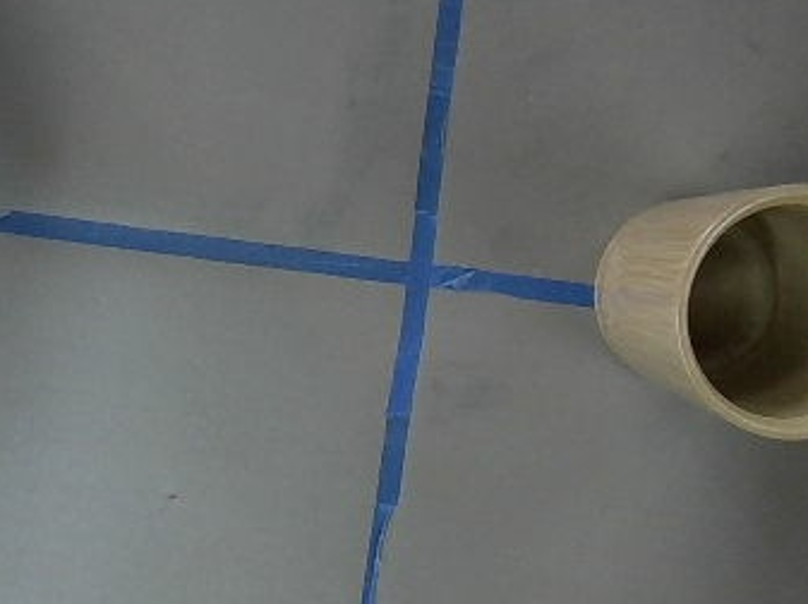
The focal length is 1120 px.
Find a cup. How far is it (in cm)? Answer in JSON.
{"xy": [770, 300], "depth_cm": 46.9}
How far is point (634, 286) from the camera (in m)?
0.413
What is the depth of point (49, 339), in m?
0.474
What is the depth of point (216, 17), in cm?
46.2
